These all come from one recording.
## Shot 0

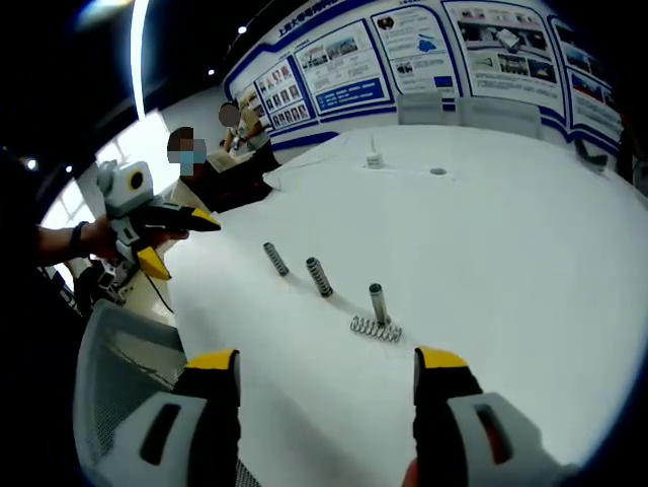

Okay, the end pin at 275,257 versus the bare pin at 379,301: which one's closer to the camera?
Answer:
The bare pin is closer.
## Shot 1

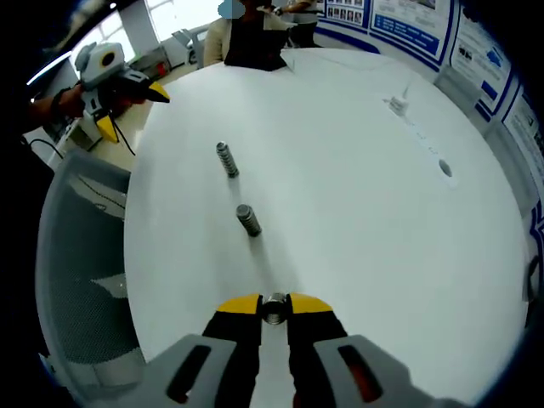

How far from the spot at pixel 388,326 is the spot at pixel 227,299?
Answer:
It comes to 190 mm.
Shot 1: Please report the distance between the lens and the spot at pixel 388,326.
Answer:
144 mm, roughly.
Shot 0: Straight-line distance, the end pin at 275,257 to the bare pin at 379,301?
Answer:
About 171 mm.
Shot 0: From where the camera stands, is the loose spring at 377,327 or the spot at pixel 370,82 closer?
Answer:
Going with the loose spring at 377,327.
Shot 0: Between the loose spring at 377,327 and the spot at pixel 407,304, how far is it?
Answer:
It's about 42 mm.
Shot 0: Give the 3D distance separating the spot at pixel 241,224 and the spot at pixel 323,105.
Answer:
Looks like 2600 mm.
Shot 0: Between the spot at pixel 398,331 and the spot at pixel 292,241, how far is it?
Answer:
They're about 254 mm apart.
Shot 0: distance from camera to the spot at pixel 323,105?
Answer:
Maybe 2353 mm.
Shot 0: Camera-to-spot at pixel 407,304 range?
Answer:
It's roughly 216 mm from the lens.
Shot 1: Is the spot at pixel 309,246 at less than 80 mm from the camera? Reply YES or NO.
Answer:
NO
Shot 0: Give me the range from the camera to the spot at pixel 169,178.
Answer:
Maybe 3162 mm.
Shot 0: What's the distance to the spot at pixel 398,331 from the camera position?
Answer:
Roughly 193 mm from the viewpoint.
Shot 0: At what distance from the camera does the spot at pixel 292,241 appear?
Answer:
Estimated at 385 mm.
